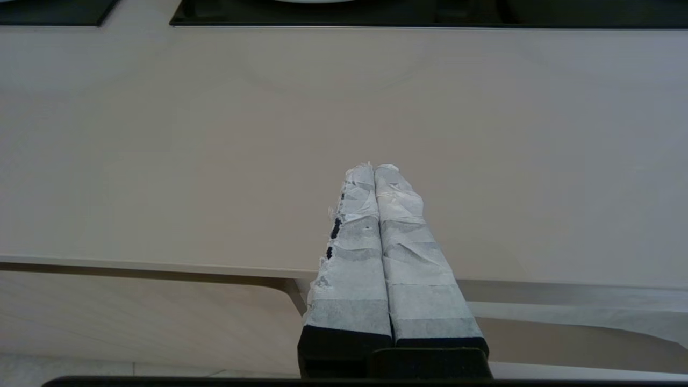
(1) Work out how far point (61, 250) is from the camera's viewpoint. In mm, please. Return JSON.
Solution: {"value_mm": 254}
(2) Determine the distance from point (376, 25) to point (441, 45). In mm, please. Return JSON.
Solution: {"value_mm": 77}
(3) Given 210mm, is point (441, 45) nearer the camera than that? Return JSON.
Solution: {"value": false}
(4) Estimate how far from the lens point (355, 143) is. In mm, please. Return JSON.
Solution: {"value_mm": 309}
(5) How much is the distance from point (61, 250) to point (665, 143) in mm? Return JSON.
Solution: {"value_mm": 490}
(6) How much distance separates the camera from point (274, 114) in mm? Return JSON.
Solution: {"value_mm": 331}
